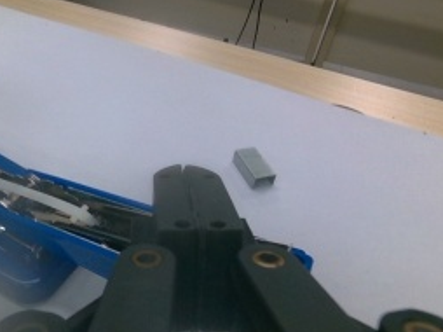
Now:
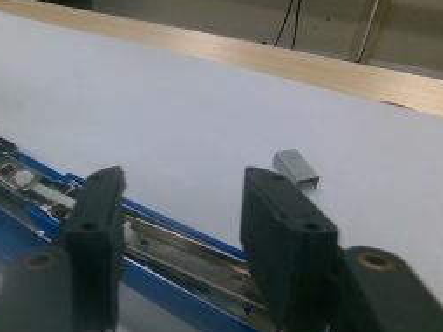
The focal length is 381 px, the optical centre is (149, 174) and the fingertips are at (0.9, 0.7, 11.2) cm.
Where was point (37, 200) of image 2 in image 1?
out of view
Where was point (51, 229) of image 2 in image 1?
[12, 225]
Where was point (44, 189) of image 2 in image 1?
[3, 183]
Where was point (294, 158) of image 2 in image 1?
[252, 156]
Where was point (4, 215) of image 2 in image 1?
out of view
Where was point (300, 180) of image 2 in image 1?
[258, 178]
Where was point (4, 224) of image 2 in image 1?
out of view
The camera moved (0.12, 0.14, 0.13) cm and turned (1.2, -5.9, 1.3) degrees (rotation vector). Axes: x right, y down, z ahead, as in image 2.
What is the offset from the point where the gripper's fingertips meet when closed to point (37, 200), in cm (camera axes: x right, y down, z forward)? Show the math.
In image 1: out of view, so can't triangulate
Depth ≈ 14.9 cm
Right of the camera = (x − centre x) × depth / focal length = (37 − 149) × 14.9 / 381 = -4.4 cm
Down from the camera = (y − centre y) × depth / focal length = (200 − 174) × 14.9 / 381 = 1.0 cm
From the fingertips = (right, down, depth) − fingertips = (-4.4, 1.0, 14.9) − (0.9, 0.7, 11.2) = (-5.3, 0.3, 3.7) cm
Between the fingers? no
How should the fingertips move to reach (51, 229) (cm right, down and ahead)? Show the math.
In image 1: (12, 225)
Lens distortion: small
Corrected for the turn = (12, 225) rotated by (-1.2, 5.9, -1.3) degrees = (56, 234)
Shift in x = 56 − 51 = 5 px, too small to triangulate
Depth ≈ 14.1 cm
Right of the camera = (x − centre x) × depth / focal length = (51 − 149) × 14.1 / 381 = -3.6 cm
Down from the camera = (y − centre y) × depth / focal length = (229 − 174) × 14.1 / 381 = 2.0 cm
From the fingertips = (right, down, depth) − fingertips = (-3.6, 2.0, 14.1) − (0.9, 0.7, 11.2) = (-4.5, 1.3, 2.9) cm
Between the fingers? no
